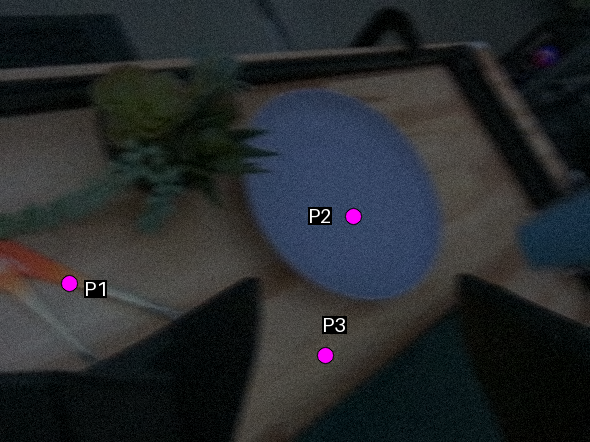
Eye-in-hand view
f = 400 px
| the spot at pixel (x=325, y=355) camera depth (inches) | 14.8 |
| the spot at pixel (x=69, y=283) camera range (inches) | 12.1 |
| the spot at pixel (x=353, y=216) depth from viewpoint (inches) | 18.0 |
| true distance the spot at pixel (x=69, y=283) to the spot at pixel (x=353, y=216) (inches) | 11.2 |
